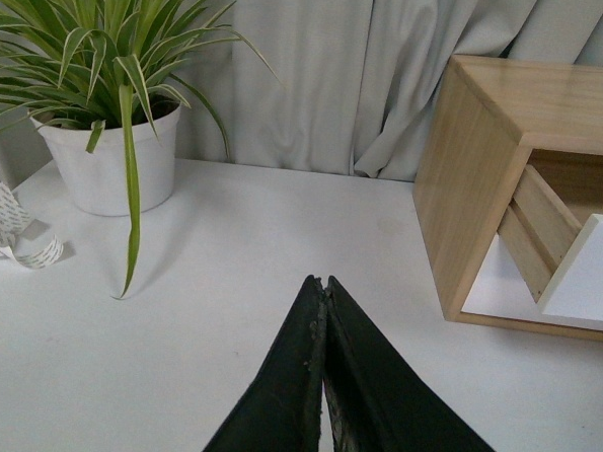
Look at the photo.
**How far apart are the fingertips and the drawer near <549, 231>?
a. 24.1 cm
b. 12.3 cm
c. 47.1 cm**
a

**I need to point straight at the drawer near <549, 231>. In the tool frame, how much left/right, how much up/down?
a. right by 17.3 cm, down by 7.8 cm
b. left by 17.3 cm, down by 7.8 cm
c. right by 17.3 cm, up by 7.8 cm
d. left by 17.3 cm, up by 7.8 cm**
a

